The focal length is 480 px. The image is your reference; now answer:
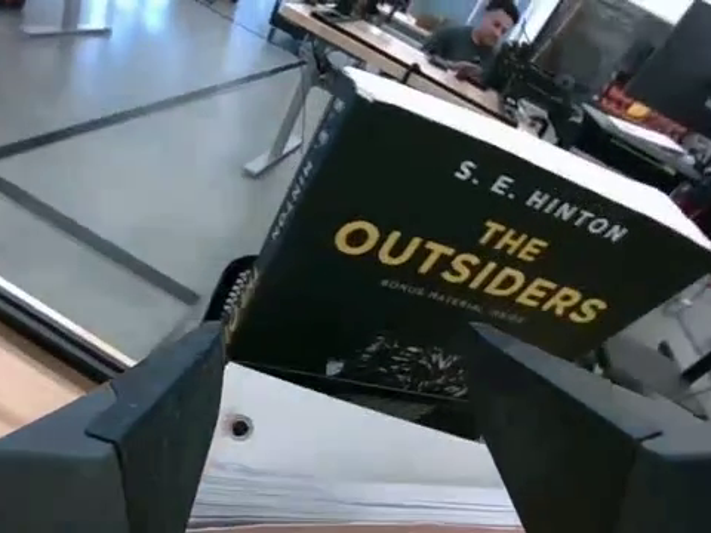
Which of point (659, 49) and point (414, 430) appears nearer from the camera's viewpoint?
point (414, 430)

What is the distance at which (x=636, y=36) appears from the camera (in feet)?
7.940

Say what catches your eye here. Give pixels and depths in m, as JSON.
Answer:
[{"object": "pale book", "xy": [351, 459], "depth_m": 0.146}]

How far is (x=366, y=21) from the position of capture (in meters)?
2.337

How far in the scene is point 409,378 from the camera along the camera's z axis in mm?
204

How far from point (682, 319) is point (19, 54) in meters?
4.278

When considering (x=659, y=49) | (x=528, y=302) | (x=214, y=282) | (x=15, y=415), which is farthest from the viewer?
(x=659, y=49)

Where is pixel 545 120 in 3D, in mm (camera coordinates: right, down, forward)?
(902, -698, 2377)

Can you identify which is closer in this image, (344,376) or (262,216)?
(344,376)

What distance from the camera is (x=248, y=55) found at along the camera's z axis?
12.681 feet

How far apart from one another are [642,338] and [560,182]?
313.6 centimetres

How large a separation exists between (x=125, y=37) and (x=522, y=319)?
3.568m

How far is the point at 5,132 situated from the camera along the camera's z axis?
1767 mm

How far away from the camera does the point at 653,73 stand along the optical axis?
2.122 metres

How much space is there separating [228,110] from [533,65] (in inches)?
66.85

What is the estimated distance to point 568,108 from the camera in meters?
2.283

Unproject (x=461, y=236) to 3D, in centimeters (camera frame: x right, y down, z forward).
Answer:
(3.3, -1.0, 15.8)

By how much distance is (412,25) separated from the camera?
8.604 ft
